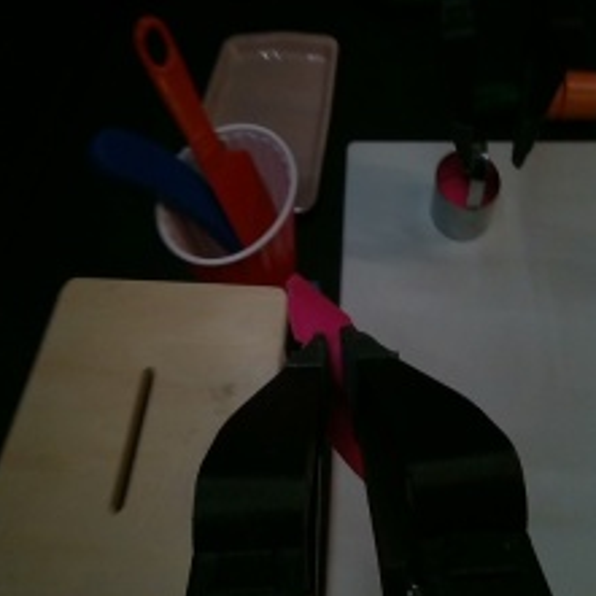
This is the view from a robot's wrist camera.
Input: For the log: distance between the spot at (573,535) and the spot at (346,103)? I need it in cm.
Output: 41.6cm
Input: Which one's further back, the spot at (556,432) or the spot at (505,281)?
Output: the spot at (505,281)
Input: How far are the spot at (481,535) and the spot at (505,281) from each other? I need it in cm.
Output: 36.1cm
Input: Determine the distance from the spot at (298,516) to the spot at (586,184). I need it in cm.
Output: 48.6cm
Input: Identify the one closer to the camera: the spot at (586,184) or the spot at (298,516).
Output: the spot at (298,516)
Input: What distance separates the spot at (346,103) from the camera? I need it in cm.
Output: 53.1cm
